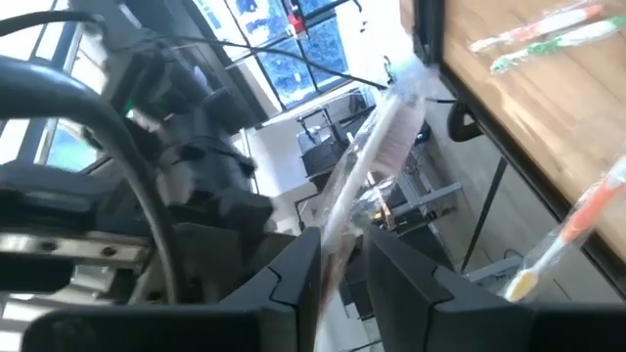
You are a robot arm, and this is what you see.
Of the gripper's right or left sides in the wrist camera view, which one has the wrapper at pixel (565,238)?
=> right
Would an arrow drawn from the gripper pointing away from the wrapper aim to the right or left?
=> left
